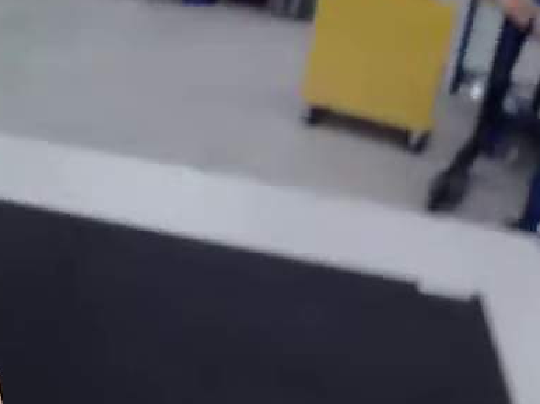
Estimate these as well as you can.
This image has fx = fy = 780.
> Looking from the camera, how much further away is the surface at (360, 42) than the surface at (297, 215)? Answer in a sentence.
Compared with the surface at (297, 215), the surface at (360, 42) is farther from the lens by 295.1 centimeters.
> When you look at this picture and think about how far things are from the camera, which would you say is nearer, the surface at (263, 161) or the surface at (101, 181)? Answer in a sentence.
Comparing the surface at (263, 161) and the surface at (101, 181), the smaller distance from the camera belongs to the surface at (101, 181).
> Give the depth of the surface at (467, 186) relative to the camera. Answer in a sentence.
The estimated depth of the surface at (467, 186) from the camera is 359.1 centimeters.
> The surface at (518, 368) or the surface at (321, 249): which one is farther away from the camera? Answer in a sentence.
Comparing the surface at (321, 249) and the surface at (518, 368), the more distant object is the surface at (321, 249).
> Say how far the surface at (263, 161) is from the surface at (297, 215). Answer in a sentence.
Going straight from the surface at (263, 161) to the surface at (297, 215) covers 241.7 centimeters.
> Distance from the surface at (360, 42) to the surface at (321, 249)? Answer in a sentence.
A string stretched from the surface at (321, 249) to the surface at (360, 42) would measure 319.5 centimeters.
